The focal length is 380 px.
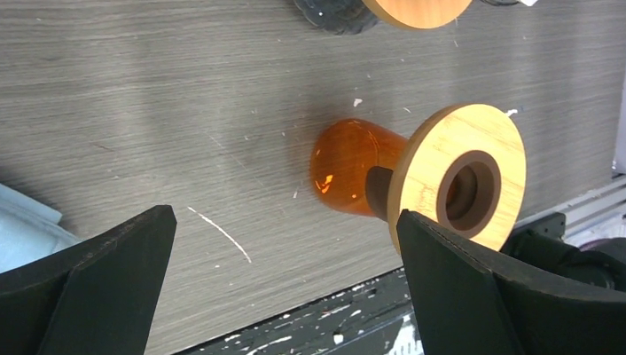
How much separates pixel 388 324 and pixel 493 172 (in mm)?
257

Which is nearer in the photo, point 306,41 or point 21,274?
point 21,274

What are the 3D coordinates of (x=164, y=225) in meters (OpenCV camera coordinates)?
(-0.054, 0.018, 0.137)

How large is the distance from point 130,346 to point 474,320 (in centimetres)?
9.3

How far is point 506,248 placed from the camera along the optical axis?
0.532 m

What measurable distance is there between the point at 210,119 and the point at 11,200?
14.3 centimetres

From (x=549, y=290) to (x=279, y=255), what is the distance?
299 mm

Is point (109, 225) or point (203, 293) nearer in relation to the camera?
point (109, 225)

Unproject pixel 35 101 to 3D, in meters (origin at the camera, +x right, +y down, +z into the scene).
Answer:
(-0.182, -0.050, 0.238)

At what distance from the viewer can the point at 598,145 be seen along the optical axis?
0.619 meters

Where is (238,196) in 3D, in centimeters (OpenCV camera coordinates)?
(-6.5, 1.6, 32.6)

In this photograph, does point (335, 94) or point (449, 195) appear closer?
point (449, 195)

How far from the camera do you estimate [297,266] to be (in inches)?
14.63

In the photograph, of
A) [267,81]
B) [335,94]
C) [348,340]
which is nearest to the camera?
[267,81]

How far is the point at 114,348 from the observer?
0.098m

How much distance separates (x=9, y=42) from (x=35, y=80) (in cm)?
2.6

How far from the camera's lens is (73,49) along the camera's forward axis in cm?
24.3

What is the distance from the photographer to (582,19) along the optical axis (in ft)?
1.744

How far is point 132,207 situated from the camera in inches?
11.12

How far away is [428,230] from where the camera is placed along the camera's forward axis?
0.396 ft

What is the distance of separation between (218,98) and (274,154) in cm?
6.9

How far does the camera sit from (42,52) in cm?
23.4

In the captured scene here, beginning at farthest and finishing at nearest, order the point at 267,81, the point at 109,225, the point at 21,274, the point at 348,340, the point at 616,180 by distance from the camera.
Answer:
1. the point at 616,180
2. the point at 348,340
3. the point at 267,81
4. the point at 109,225
5. the point at 21,274
